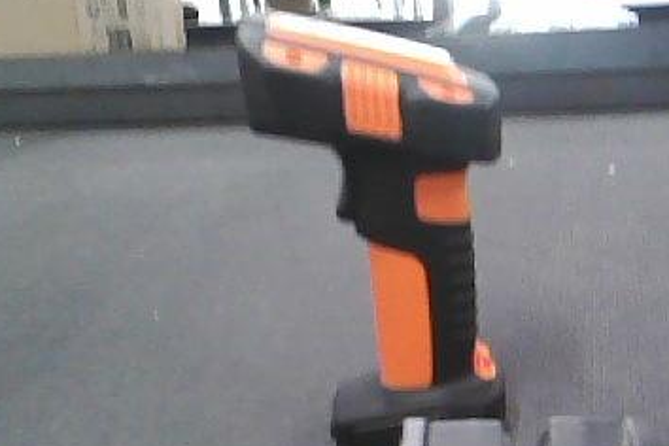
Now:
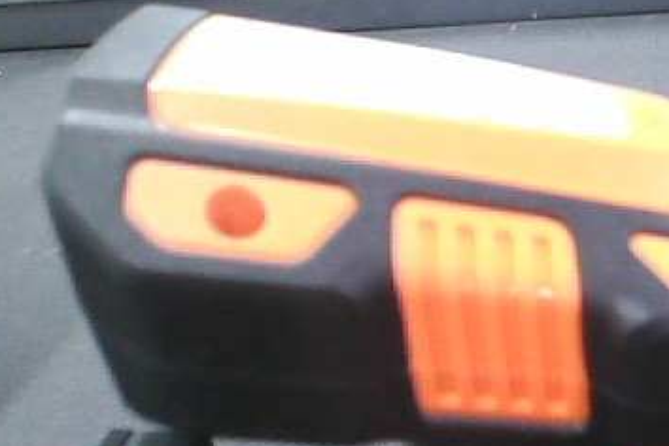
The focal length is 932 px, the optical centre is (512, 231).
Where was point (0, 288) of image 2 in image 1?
[57, 252]
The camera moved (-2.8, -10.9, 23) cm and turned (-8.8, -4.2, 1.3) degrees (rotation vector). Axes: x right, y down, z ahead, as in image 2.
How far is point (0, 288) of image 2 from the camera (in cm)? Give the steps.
Same point in image 1: (57, 252)
Lens distortion: too large to triangulate
Estimated depth ≈ 44.8 cm
